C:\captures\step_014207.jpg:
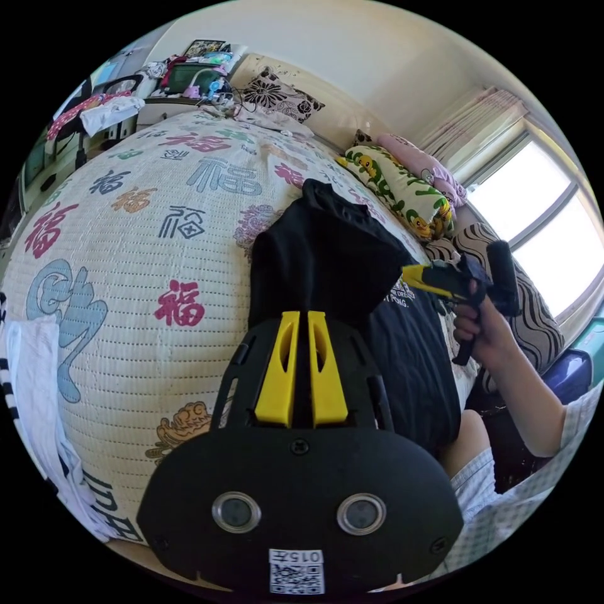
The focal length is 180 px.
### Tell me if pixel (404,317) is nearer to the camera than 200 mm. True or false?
false

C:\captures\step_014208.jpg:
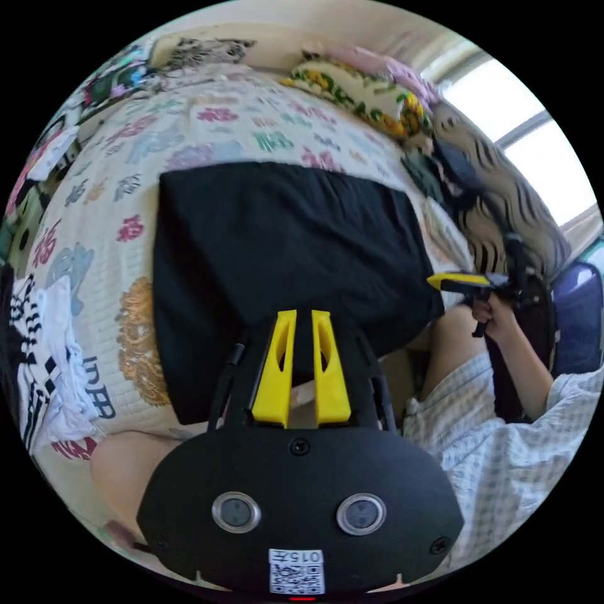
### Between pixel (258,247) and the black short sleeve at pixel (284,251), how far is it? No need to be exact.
around 37 mm

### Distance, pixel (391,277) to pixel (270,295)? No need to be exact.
around 238 mm

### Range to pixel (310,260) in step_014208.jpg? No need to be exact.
around 262 mm

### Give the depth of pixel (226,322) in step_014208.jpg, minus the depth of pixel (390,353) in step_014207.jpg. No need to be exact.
-59 mm

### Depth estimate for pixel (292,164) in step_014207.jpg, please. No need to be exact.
around 501 mm

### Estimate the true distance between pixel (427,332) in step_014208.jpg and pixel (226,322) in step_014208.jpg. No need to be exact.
around 594 mm

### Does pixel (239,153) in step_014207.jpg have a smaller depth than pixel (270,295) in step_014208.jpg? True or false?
false

